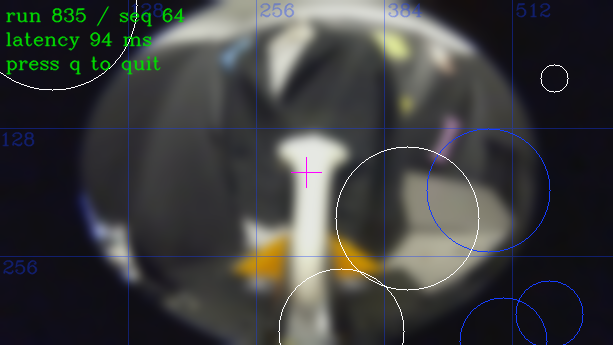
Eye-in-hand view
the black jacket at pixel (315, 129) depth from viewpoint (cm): 27.0
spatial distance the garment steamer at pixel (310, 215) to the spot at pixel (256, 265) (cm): 6.5
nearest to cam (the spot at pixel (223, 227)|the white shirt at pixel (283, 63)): white shirt at pixel (283, 63)
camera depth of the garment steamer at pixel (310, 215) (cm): 12.6
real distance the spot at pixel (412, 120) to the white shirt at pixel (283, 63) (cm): 63.1
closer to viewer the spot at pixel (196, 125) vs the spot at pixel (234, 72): spot at pixel (234, 72)
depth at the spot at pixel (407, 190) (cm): 35.9
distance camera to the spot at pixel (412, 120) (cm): 57.0
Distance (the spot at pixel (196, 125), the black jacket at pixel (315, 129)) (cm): 87.9
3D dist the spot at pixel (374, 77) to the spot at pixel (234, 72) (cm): 34.2
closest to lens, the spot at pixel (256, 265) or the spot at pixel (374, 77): spot at pixel (256, 265)
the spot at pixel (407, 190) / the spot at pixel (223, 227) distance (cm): 129.8
